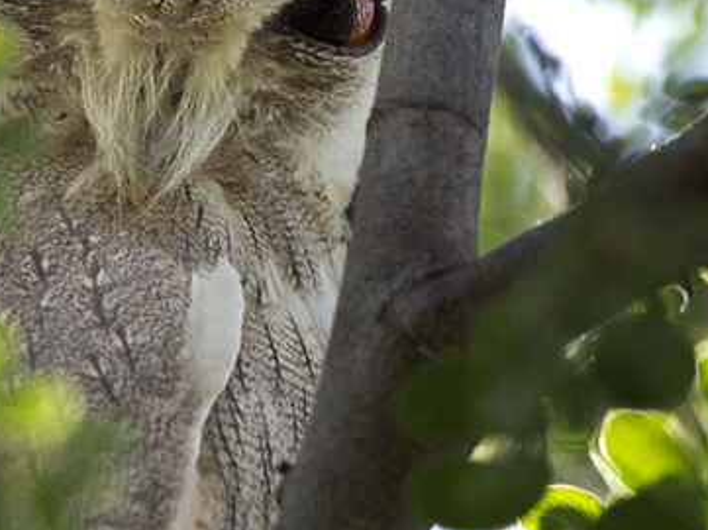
The estimated distance from the tree branch at <659, 205> to the green leaf at <477, 489> is 44 millimetres.
Between the owl and the tree branch at <659, 205>, the greater distance from the camera belongs to the owl.
